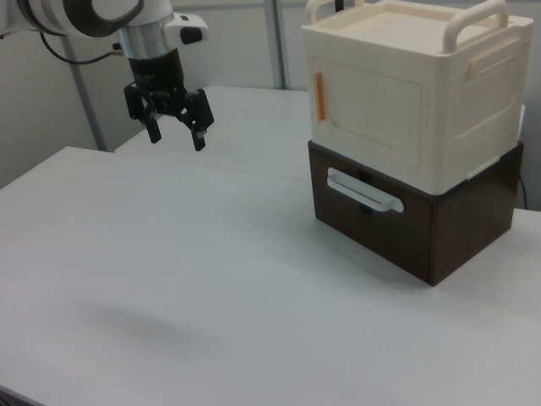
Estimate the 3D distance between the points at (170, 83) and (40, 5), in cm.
20.3
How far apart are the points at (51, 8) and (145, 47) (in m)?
0.137
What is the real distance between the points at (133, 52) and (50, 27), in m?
0.114
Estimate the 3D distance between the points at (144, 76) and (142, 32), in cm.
7.0
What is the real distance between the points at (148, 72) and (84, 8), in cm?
15.3
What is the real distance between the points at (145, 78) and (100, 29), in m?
0.129
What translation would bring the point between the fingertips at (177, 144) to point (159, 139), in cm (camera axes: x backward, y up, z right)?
-2.1, 1.1, -3.6
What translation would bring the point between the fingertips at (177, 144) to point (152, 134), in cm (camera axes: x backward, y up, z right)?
-0.2, 1.6, -4.4
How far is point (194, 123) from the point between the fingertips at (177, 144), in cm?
7.2
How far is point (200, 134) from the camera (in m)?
0.831
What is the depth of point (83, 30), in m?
0.635
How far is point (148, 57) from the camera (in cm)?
74.9
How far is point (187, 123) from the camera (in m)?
0.818
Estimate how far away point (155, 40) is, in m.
0.726
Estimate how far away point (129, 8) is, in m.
0.656
